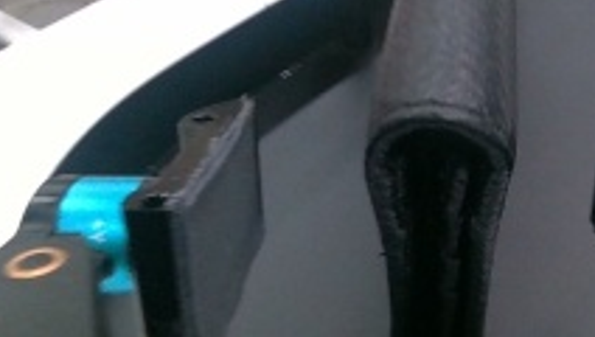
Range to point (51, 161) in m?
The camera is 0.225m from point (51, 161).
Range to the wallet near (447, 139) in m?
The camera is 0.073m from the wallet near (447, 139).
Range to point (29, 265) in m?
The camera is 0.072m from point (29, 265).
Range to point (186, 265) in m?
The camera is 0.078m from point (186, 265).
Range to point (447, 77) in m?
The camera is 0.075m from point (447, 77).
